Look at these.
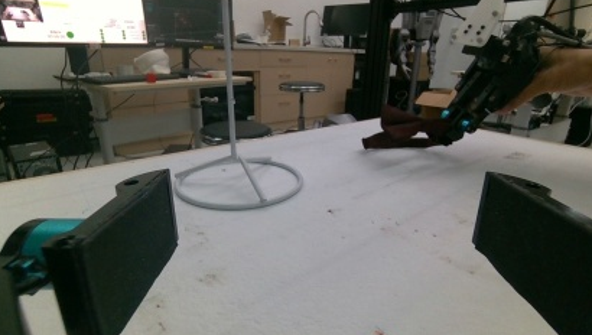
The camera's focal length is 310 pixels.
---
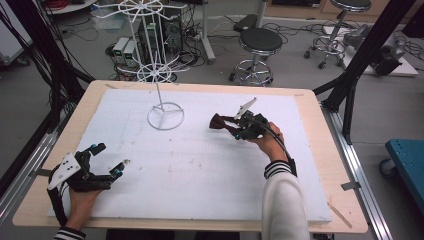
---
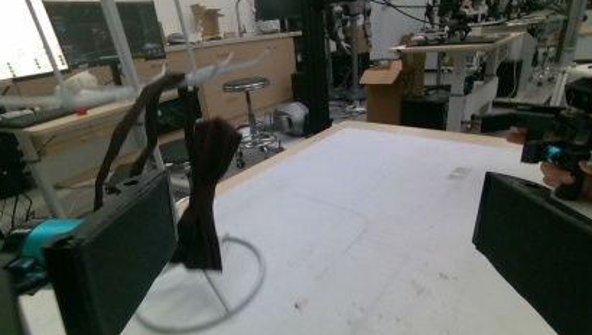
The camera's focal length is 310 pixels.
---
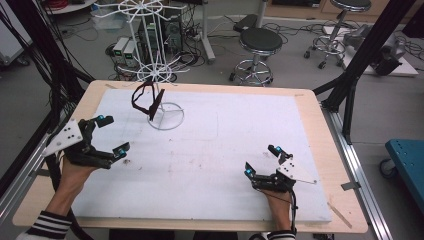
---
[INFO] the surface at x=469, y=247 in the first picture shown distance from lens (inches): 9.4
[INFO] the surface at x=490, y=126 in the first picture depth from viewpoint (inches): 129.7
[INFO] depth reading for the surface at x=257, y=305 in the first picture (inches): 7.0
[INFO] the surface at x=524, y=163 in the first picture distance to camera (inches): 17.1
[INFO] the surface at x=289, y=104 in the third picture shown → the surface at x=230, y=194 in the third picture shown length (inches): 83.7
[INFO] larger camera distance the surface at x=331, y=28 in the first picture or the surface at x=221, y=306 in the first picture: surface at x=331, y=28 in the first picture
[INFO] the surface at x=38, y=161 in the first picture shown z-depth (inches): 53.2
